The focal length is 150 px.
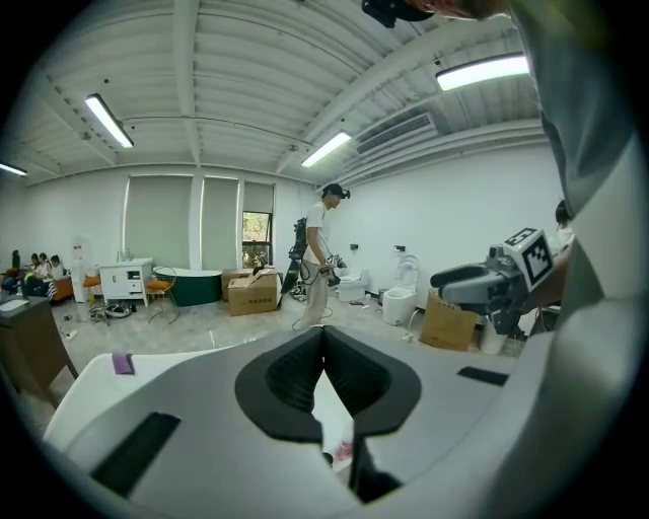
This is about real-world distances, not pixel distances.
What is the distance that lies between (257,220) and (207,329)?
264.6 centimetres

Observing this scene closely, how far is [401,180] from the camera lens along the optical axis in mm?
2439

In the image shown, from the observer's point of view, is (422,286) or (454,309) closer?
(454,309)

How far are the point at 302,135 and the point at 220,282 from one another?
2984 mm

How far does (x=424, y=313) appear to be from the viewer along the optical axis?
2139 millimetres

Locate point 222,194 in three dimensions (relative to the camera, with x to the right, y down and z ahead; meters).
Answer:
(-2.230, -1.408, 2.877)

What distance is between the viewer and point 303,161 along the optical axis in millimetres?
2448

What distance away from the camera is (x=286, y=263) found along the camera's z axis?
12.706 feet

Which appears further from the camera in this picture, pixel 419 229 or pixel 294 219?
pixel 294 219

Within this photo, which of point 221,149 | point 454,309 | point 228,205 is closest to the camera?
point 454,309

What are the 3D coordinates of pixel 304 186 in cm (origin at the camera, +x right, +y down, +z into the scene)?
(-50.8, -195.8, 392.1)

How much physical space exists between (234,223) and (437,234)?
393.6 centimetres

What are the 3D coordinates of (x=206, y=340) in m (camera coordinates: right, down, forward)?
(-1.397, 0.990, 1.425)

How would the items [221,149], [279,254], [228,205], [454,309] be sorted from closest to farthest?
1. [454,309]
2. [221,149]
3. [228,205]
4. [279,254]

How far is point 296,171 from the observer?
3393 millimetres

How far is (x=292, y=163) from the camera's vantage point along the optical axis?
3.068 metres

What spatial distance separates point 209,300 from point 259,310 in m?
1.102

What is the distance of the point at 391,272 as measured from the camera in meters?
2.700

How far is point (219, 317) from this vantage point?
6.490 ft

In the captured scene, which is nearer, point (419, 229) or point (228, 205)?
point (419, 229)

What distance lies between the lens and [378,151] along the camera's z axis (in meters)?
2.137

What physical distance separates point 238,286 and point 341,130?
8.638 ft

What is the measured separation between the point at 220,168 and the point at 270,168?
111.4 centimetres
